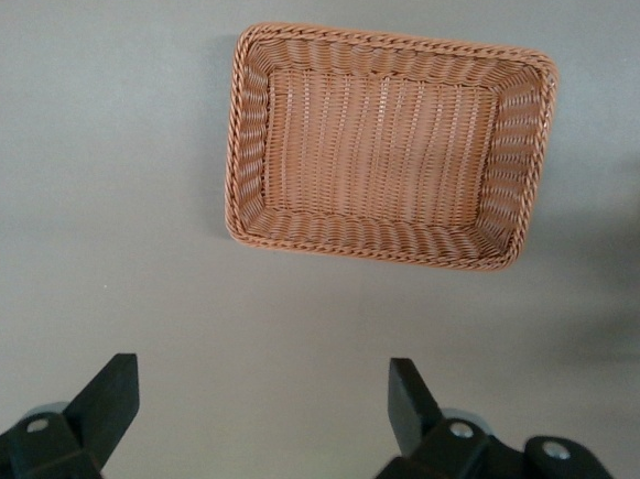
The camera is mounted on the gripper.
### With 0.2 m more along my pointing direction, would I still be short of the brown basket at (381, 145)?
Yes

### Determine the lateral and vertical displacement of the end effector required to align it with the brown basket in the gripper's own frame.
0.121 m to the right, 0.121 m up

